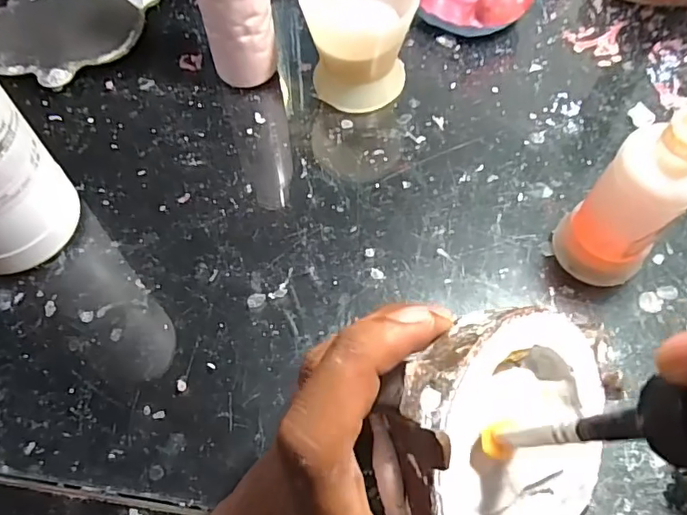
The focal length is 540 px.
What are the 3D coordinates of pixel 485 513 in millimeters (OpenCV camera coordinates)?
(47, 84, 166)

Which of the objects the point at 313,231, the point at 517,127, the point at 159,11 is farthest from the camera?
the point at 159,11

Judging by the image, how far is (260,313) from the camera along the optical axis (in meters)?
0.262

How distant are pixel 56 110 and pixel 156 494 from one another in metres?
0.233

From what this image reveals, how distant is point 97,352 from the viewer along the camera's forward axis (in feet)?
0.825

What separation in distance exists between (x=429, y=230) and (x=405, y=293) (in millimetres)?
40

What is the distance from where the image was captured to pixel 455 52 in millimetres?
357

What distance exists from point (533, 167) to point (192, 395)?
219mm

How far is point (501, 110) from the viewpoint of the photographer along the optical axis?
330 mm

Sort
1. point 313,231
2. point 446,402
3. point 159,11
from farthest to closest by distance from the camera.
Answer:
1. point 159,11
2. point 313,231
3. point 446,402

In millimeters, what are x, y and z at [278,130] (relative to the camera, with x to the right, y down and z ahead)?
(-37, -71, 323)

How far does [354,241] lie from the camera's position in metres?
0.284

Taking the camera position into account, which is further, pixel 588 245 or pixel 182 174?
pixel 182 174

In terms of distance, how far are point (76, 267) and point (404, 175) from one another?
0.591 feet

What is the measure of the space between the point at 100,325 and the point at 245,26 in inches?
6.86

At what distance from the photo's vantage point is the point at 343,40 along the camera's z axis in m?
0.311

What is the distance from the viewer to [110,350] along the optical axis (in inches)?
9.89

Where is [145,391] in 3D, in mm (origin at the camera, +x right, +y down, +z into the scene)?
(-91, 63, 242)

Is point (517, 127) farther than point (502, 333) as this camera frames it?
Yes

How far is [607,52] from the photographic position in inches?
13.92

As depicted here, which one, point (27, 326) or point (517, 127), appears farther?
point (517, 127)

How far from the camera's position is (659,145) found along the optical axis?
21.3 centimetres

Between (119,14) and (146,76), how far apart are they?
4.8cm
